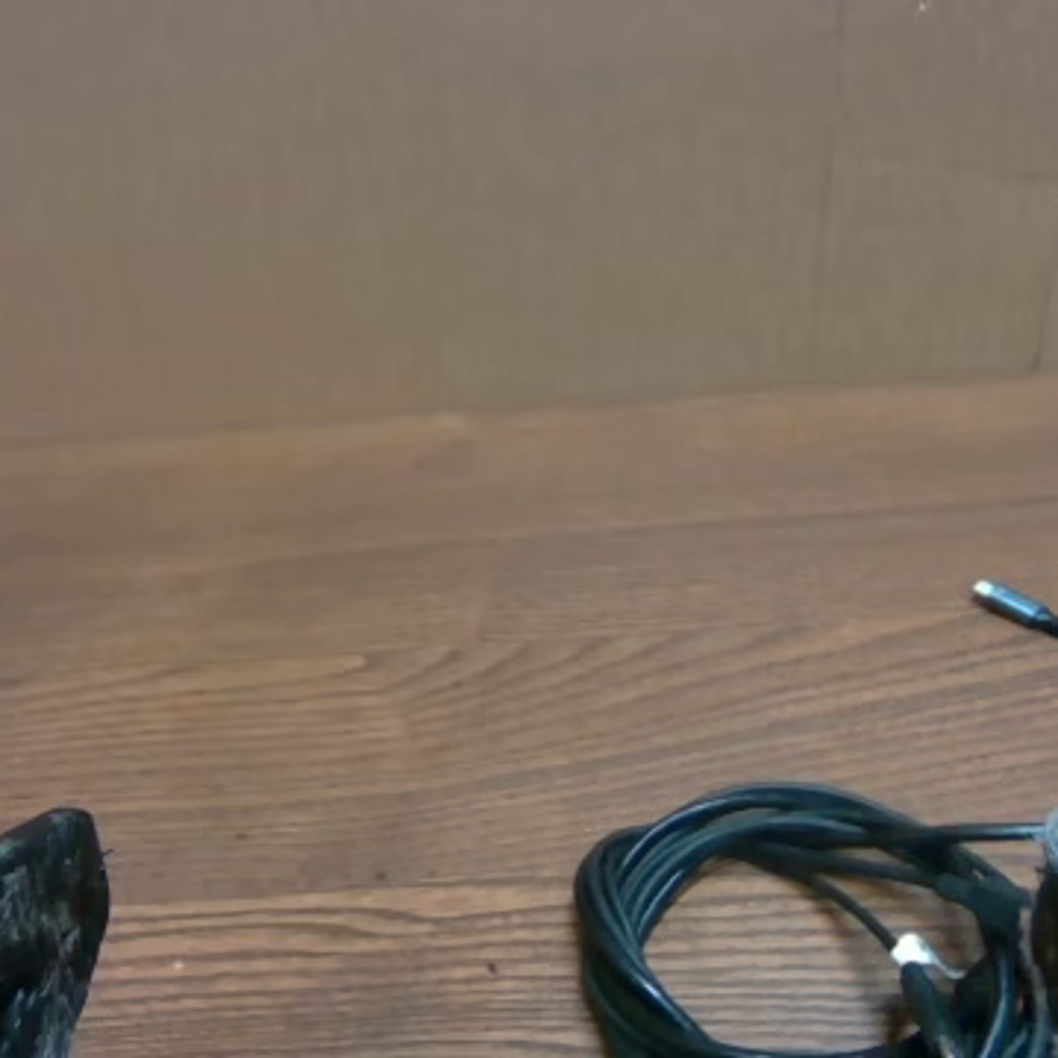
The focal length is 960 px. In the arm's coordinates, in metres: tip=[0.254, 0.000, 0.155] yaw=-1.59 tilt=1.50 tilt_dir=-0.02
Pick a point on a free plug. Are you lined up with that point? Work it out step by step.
Free plug: at (997, 598)
Going straight down, the gripper lands: below the picture
Gap right in the picture ~ 0.167 m
Gap up in the picture ~ 0.266 m
Picture right, in the arm's axes = (cos(yaw), sin(yaw)) = (cos(-1.59), sin(-1.59)) = (-0.019, -1.000)
Picture up, in the arm's axes = (-sin(yaw), cos(yaw)) = (1.000, -0.019)
Move = gap right * picture right + gap up * picture up = 0.167 * (-0.019, -1.000) + 0.266 * (1.000, -0.019) = (0.263, -0.172) m
Goal = tip + move = (0.254, 0.000) + (0.263, -0.172) = (0.517, -0.172) m
Length of the move = sqrt(0.263**2 + (-0.172)**2) = 0.314 m
Lined up (within 0.02 m)? 0.314 >= 0.02, so no
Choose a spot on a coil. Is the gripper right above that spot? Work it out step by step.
Coil: at (624, 883)
Going straight down, the gripper lands: below the picture
Gap right in the picture ~ 0.005 m
Gap up in the picture ~ 0.125 m
Picture right, in the arm's axes = (cos(yaw), sin(yaw)) = (cos(-1.59), sin(-1.59)) = (-0.019, -1.000)
Picture up, in the arm's axes = (-sin(yaw), cos(yaw)) = (1.000, -0.019)
Move = gap right * picture right + gap up * picture up = 0.005 * (-0.019, -1.000) + 0.125 * (1.000, -0.019) = (0.125, -0.007) m
Goal = tip + move = (0.254, 0.000) + (0.125, -0.007) = (0.379, -0.007) m
Length of the move = sqrt(0.125**2 + (-0.007)**2) = 0.125 m
Lined up (within 0.02 m)? 0.125 >= 0.02, so no
